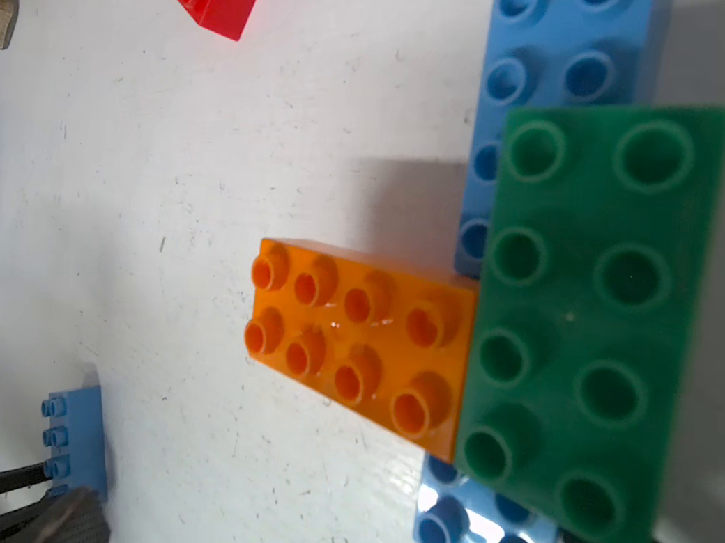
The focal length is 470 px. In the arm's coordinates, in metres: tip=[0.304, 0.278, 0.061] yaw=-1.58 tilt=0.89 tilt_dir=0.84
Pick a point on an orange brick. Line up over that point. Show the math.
Orange brick: at (363, 337)
Where the gripper would land: (455, 450)
Error right in the picture ≈ 0.002 m
Error up in the picture ≈ 0.033 m
Picture right, in the arm's axes = (cos(yaw), sin(yaw)) = (cos(-1.58), sin(-1.58)) = (-0.009, -1.000)
Picture up, in the arm's axes = (-sin(yaw), cos(yaw)) = (1.000, -0.009)
Move = error right × picture right + error up × picture up = 0.002 × (-0.009, -1.000) + 0.033 × (1.000, -0.009) = (0.033, -0.002) m
Goal = tip + move = (0.304, 0.278) + (0.033, -0.002) = (0.337, 0.276) m
Length of the move = √(0.033² + (-0.002)²) = 0.033 m
Lined up to begin with (within 0.02 m)? 0.033 ≥ 0.02, so no
